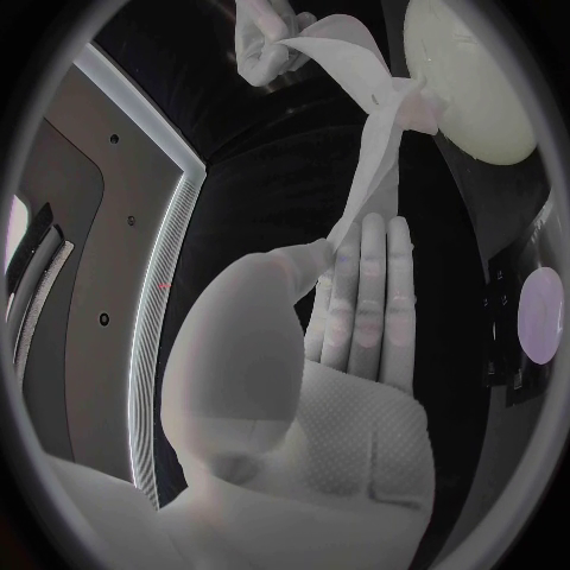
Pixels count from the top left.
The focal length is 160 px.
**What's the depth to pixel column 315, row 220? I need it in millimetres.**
It's roughly 717 mm from the lens.

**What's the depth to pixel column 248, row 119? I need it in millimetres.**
It's roughly 970 mm from the lens.

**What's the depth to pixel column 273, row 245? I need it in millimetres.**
It's roughly 784 mm from the lens.

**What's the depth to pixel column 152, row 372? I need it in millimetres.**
It's roughly 1005 mm from the lens.

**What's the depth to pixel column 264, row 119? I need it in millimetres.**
It's roughly 963 mm from the lens.

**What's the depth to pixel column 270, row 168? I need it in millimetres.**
It's roughly 937 mm from the lens.

